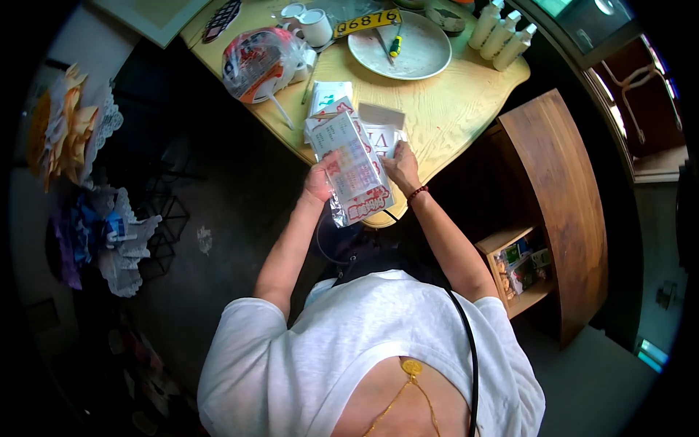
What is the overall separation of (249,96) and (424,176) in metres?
0.554

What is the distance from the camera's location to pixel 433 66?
52.9 centimetres

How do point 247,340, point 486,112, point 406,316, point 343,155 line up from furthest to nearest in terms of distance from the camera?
point 486,112
point 343,155
point 406,316
point 247,340

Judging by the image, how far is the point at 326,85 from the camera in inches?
19.90

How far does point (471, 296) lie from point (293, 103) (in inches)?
25.26

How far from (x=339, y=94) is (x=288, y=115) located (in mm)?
173

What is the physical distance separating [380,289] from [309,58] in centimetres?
63.8

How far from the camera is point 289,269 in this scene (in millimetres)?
391

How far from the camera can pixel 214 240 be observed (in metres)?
1.473

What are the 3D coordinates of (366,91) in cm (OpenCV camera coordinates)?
(4.2, -35.0, 56.1)

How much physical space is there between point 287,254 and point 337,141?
24.3 centimetres

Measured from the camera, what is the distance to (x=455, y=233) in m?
0.342

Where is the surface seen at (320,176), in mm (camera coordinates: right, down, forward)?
(-62, -81, 453)

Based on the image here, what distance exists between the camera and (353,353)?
18.9 cm

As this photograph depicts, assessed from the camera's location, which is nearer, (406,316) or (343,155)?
(406,316)

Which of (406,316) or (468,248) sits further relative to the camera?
(468,248)

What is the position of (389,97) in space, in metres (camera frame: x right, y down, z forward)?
(0.107, -0.330, 0.555)

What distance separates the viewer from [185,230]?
1501 mm

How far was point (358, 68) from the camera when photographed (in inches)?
21.76

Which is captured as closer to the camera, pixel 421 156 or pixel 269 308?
pixel 269 308

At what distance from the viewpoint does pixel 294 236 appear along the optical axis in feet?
1.347

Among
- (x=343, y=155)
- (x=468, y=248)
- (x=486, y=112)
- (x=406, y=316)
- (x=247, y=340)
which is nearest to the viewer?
(x=247, y=340)

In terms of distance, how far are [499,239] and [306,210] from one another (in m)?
0.550
